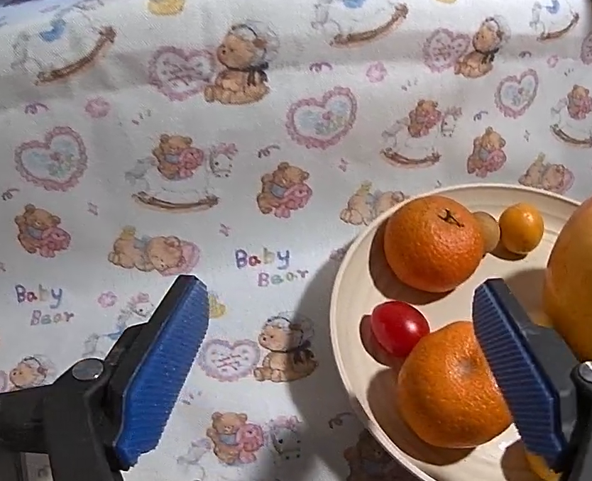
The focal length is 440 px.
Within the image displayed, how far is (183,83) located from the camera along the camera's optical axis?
177mm

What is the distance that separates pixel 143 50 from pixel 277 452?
0.174 metres

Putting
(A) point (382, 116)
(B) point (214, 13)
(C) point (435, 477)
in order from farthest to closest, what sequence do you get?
(A) point (382, 116) → (B) point (214, 13) → (C) point (435, 477)

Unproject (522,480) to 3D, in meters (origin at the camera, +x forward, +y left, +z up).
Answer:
(0.141, -0.087, -0.103)

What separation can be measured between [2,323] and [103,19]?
175 millimetres

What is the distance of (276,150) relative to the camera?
21.0cm

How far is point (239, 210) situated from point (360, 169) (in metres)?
0.070

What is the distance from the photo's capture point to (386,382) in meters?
0.182

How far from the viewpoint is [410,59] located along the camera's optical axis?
0.657ft

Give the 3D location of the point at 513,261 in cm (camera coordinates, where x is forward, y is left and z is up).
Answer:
(23.1, -12.5, -1.6)

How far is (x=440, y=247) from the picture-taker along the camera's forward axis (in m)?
0.197

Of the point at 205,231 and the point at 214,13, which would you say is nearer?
the point at 214,13

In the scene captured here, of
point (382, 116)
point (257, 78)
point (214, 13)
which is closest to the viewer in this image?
point (214, 13)

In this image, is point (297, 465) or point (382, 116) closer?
point (297, 465)

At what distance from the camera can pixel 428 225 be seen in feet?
0.657

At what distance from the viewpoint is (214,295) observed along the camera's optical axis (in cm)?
22.9

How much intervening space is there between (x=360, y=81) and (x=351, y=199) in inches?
2.82

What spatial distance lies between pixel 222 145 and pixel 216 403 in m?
0.118

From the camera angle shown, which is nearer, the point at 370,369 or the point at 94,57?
the point at 94,57

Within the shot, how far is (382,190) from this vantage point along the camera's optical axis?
251 mm

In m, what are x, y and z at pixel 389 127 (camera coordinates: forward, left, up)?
(0.222, -0.050, 0.060)

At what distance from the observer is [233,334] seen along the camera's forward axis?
0.212 meters

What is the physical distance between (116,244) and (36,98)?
3.48 inches
